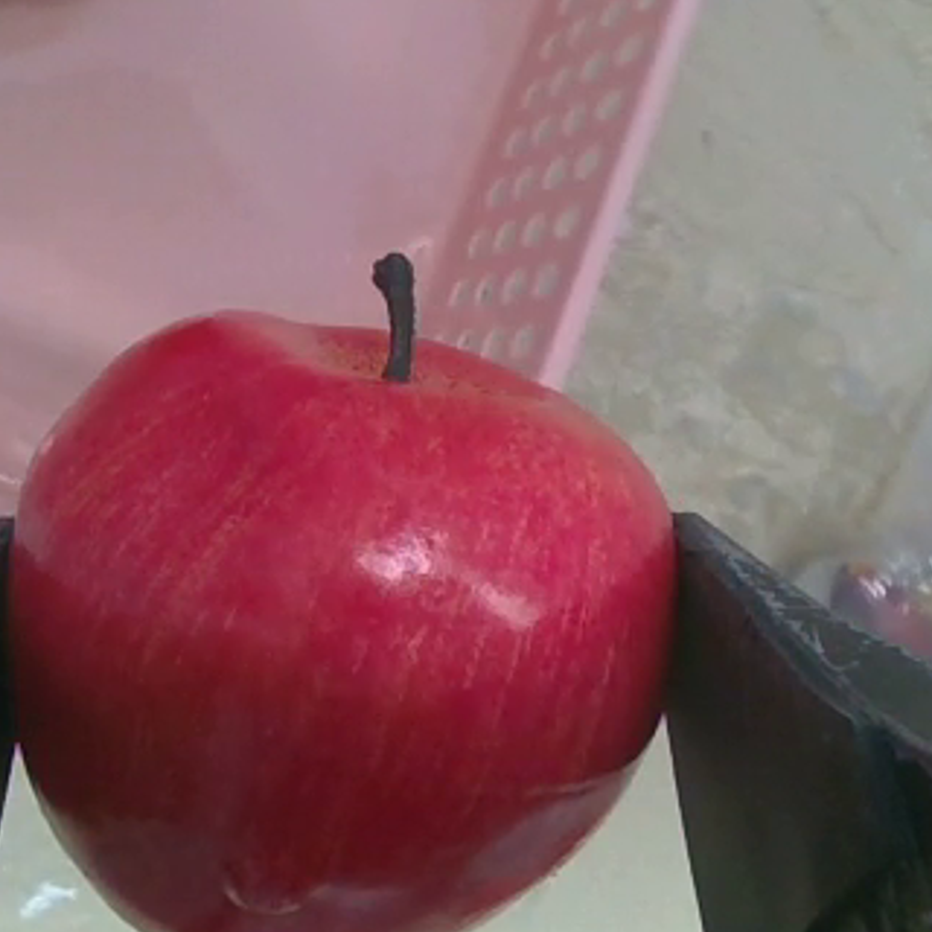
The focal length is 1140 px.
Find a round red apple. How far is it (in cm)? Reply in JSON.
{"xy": [345, 581], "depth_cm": 10.3}
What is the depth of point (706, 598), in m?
0.12
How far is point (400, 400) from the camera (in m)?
0.12
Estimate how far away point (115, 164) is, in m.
0.29
